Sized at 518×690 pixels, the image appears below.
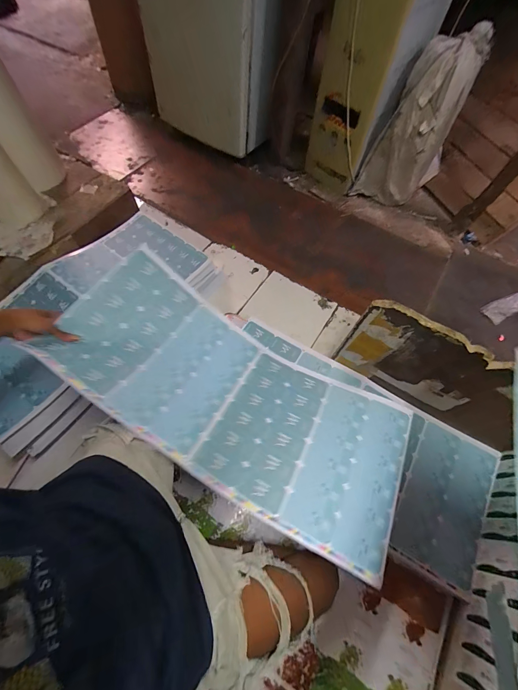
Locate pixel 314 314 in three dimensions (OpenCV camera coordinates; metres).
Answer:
(0.216, -0.119, 1.146)

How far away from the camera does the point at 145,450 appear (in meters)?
0.549

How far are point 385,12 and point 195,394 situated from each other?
135.2 cm

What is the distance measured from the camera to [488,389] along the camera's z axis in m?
0.646

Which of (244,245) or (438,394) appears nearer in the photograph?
(438,394)

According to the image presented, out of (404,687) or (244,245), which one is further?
(244,245)

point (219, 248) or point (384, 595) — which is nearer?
point (384, 595)

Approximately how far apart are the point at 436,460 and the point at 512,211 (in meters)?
1.142

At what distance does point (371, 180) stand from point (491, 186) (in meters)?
0.480

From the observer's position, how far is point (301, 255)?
1482mm

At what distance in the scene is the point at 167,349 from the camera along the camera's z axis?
69.2cm

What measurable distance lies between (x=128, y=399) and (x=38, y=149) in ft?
3.824

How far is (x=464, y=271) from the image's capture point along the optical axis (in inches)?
49.96

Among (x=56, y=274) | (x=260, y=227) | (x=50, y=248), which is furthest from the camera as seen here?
(x=260, y=227)

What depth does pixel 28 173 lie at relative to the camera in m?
1.107

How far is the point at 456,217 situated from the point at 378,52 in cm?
72.7

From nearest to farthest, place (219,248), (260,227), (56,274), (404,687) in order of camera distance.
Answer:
(404,687) < (56,274) < (219,248) < (260,227)

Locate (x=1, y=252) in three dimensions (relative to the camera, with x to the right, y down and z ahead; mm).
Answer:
(-878, -314, 1001)

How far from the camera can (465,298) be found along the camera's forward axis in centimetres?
119.8

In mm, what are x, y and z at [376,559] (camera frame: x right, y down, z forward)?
(205, 375, 512)

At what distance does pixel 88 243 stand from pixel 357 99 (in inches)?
46.39

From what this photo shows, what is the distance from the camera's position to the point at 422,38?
1052 millimetres

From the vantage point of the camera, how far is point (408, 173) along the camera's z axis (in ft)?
4.224
